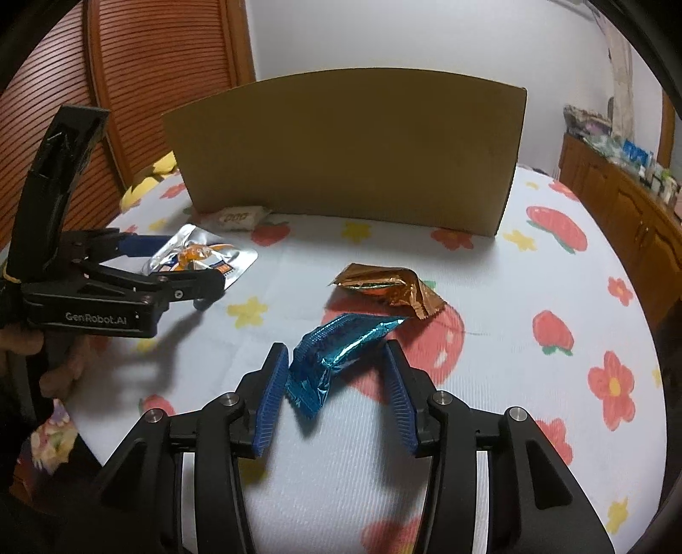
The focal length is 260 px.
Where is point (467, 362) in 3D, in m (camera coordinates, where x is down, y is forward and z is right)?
(0.040, 0.117, 0.068)

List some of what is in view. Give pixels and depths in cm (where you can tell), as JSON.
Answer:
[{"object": "wooden cabinet", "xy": [618, 200]}, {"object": "copper foil packet", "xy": [384, 286], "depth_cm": 13.7}, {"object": "shiny blue packet", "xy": [337, 350], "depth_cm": 10.8}, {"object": "tall cardboard box", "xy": [350, 145], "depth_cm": 16.5}]

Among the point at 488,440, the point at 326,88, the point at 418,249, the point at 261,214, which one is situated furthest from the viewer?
the point at 261,214

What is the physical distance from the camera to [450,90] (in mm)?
114

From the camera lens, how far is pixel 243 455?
2.46 inches

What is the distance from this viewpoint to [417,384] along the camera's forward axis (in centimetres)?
8.7

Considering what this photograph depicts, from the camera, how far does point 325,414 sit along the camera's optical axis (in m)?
0.109

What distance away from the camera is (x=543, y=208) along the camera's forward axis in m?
0.214

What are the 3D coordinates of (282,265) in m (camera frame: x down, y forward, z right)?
(-0.012, 0.182, -0.036)

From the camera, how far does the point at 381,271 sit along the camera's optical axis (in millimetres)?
144

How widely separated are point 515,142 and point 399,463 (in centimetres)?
19.3

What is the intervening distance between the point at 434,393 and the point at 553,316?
0.392 feet

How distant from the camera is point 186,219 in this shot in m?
0.256

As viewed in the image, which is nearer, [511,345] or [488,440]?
[488,440]

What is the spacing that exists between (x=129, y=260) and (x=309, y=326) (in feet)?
0.721

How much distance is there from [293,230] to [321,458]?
0.168 m

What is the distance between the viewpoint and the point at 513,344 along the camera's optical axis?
119 millimetres

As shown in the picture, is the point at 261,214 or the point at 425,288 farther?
the point at 261,214
